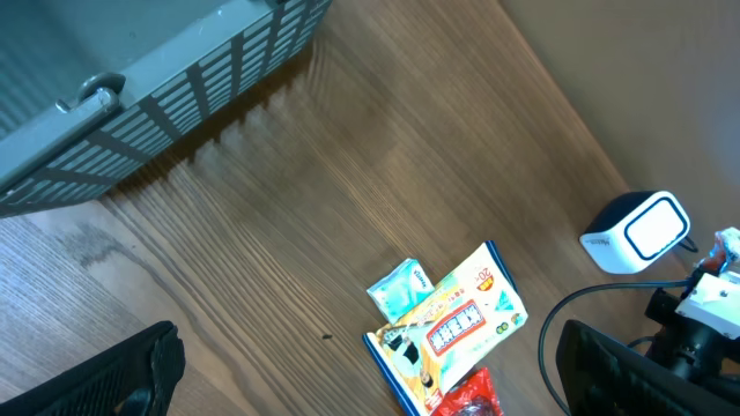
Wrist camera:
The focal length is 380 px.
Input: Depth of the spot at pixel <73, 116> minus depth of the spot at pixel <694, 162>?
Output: -37.1 centimetres
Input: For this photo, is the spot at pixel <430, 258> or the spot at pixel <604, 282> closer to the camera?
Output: the spot at pixel <430, 258>
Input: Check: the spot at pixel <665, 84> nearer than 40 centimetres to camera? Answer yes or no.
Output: no
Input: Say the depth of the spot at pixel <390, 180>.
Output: 51.0 centimetres
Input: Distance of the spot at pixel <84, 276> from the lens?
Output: 40.2 centimetres
